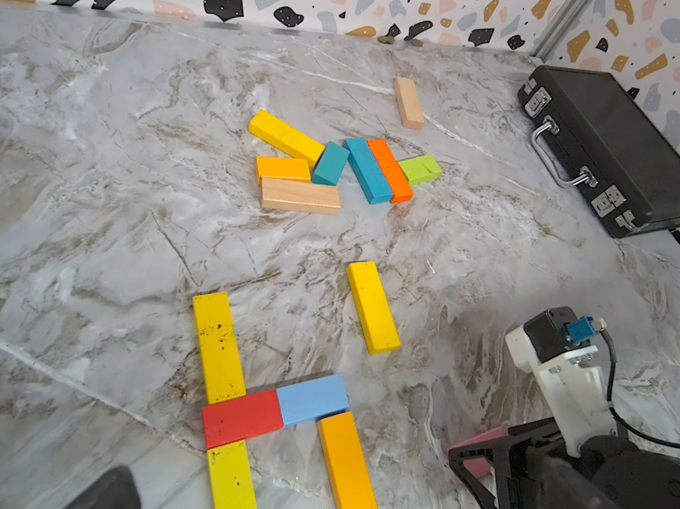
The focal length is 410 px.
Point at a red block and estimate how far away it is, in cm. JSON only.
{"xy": [237, 419], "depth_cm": 31.9}
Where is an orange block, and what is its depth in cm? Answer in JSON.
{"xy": [402, 191], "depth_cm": 50.3}
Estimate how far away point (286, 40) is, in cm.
60.7
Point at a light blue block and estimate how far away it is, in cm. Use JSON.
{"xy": [314, 399], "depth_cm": 34.5}
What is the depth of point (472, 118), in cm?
65.4
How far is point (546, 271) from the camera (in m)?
0.532
